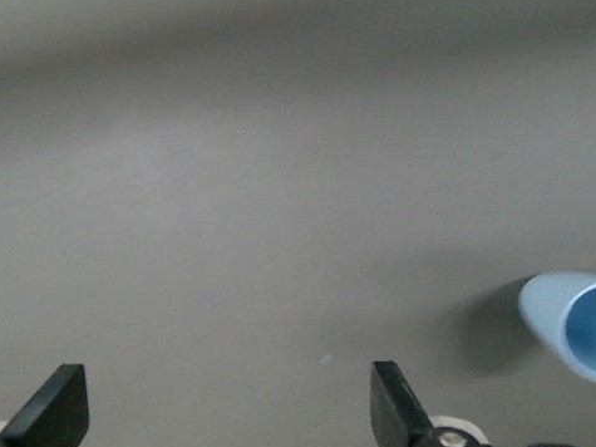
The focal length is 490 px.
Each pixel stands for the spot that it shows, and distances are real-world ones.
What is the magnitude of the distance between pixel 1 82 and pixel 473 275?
537mm

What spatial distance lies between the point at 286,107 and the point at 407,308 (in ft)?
0.783

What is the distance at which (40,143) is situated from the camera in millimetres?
501

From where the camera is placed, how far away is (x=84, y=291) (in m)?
0.512

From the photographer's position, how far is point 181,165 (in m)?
0.500

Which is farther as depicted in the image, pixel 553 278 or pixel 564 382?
pixel 564 382

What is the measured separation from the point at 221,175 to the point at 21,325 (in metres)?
0.278

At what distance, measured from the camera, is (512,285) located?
504mm

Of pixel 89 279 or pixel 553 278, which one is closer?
pixel 553 278

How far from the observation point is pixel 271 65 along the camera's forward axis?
492 millimetres

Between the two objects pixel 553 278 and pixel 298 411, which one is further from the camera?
pixel 298 411

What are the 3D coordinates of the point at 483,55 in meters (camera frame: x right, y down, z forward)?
(0.182, -0.166, 0.487)

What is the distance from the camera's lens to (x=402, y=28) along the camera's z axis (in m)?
0.487

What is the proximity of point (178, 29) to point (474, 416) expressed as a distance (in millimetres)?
501

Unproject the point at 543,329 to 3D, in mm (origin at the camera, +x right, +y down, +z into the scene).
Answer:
(215, 93, 446)

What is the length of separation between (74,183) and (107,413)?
0.830ft

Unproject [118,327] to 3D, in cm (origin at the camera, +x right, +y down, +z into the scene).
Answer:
(-19.4, 11.2, 51.4)

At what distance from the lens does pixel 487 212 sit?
0.499 metres

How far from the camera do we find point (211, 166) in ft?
1.641

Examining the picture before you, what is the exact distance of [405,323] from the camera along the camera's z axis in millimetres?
508

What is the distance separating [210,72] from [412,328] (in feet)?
1.098
